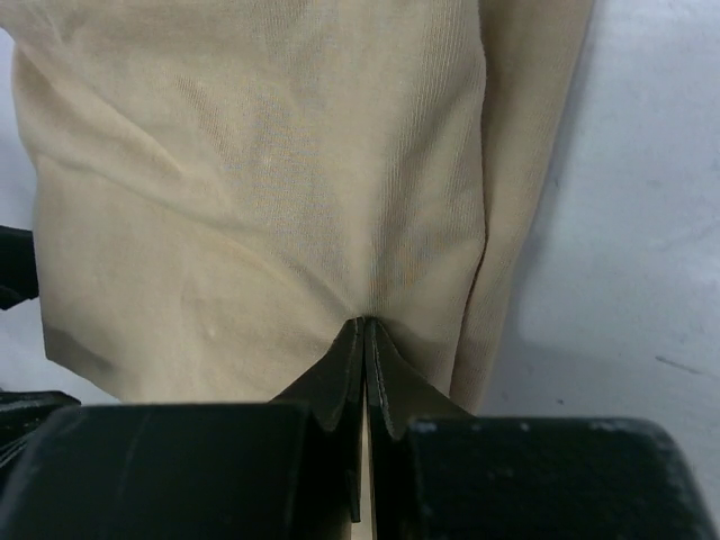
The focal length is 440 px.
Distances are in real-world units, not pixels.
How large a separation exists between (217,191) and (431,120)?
3.17 inches

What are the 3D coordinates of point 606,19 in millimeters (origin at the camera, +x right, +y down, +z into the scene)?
(51, -56, 94)

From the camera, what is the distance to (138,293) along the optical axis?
0.620ft

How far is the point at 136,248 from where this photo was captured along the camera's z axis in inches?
7.25

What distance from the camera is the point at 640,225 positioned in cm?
10.4

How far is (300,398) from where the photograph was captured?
0.08 meters

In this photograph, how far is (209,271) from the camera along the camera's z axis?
169 millimetres

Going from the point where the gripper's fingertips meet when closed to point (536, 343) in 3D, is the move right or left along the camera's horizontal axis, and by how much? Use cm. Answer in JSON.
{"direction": "right", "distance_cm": 4.9}

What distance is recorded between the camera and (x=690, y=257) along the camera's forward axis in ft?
0.33

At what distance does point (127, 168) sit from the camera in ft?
0.56

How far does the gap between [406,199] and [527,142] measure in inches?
1.30

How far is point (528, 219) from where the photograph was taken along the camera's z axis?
114 mm

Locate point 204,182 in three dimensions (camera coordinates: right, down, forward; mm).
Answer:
(-58, -33, 155)

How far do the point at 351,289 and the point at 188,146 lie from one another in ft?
0.26

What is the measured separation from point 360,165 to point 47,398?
0.15 meters

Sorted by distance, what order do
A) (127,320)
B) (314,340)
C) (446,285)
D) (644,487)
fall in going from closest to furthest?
1. (644,487)
2. (446,285)
3. (314,340)
4. (127,320)

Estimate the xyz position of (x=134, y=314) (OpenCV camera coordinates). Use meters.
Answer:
(-0.103, 0.016, 0.193)

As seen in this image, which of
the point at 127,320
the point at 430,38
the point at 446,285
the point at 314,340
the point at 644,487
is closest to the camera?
the point at 644,487

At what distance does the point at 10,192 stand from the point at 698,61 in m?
0.35

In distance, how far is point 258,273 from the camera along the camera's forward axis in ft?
0.52

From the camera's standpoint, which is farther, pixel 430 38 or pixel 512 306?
pixel 512 306

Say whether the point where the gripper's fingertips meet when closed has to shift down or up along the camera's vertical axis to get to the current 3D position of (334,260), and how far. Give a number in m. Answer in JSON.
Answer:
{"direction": "up", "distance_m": 0.023}

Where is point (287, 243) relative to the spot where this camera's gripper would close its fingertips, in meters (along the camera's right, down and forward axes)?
(-0.025, -0.029, -0.005)

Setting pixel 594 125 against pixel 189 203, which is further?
pixel 189 203

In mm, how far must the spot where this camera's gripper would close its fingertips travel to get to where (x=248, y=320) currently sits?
45

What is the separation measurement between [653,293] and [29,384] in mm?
473

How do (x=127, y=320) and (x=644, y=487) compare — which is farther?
(x=127, y=320)
